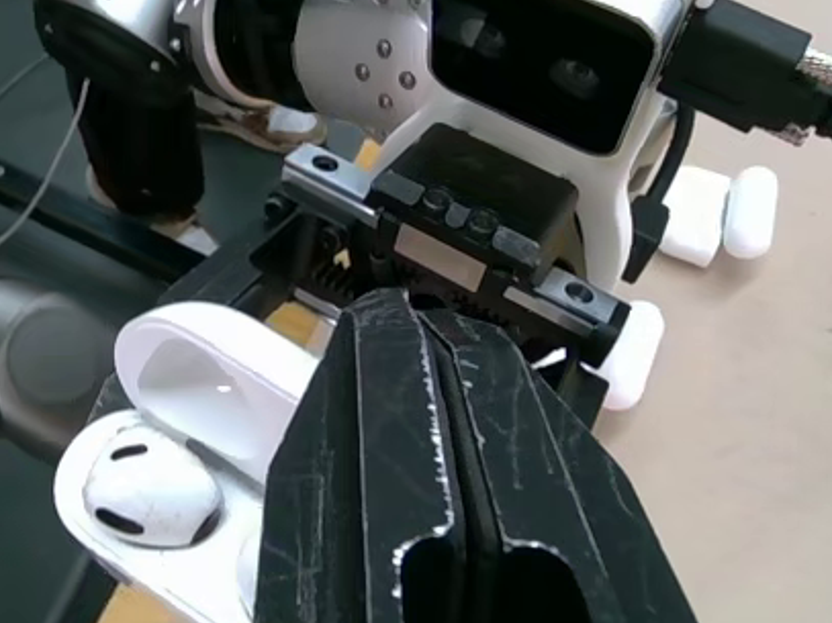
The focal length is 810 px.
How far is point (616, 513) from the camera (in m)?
0.06
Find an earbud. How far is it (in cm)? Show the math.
Location: (152, 493)
Edge pixels: (100, 456), (208, 533)
Size in pixels = sqrt((208 - 100)^2 + (533 - 456)^2) = 133 px
Physical size ≈ 1.9 cm
Distance = focal length * physical size / size in pixels = 810 * 1.9 / 133 = 11.6 cm
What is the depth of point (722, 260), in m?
0.38
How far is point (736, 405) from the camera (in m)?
0.34
